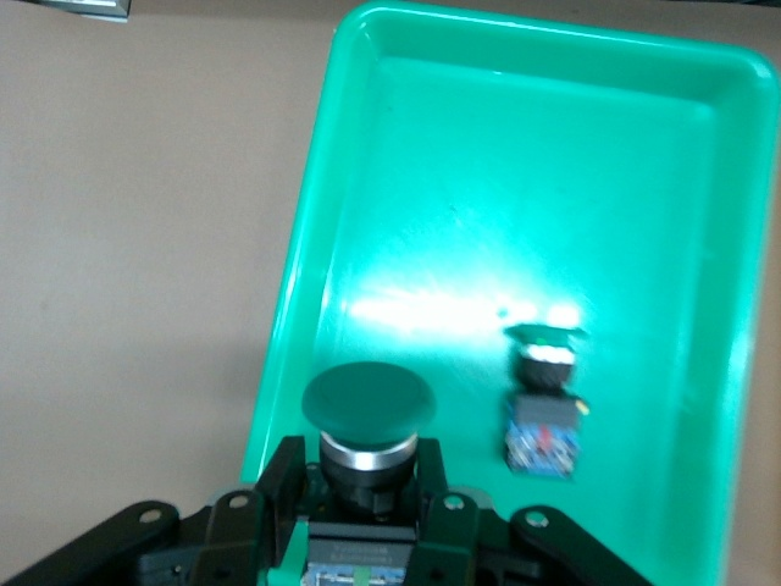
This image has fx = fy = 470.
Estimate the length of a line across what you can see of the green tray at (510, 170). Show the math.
True span ≈ 25.3 cm
Opposite edges: (292, 231), (754, 327)
Span in the image = sqrt((754 - 292)^2 + (327 - 231)^2) = 472 px
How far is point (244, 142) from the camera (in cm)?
29.7
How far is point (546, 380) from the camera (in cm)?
25.2
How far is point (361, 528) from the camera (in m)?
0.123
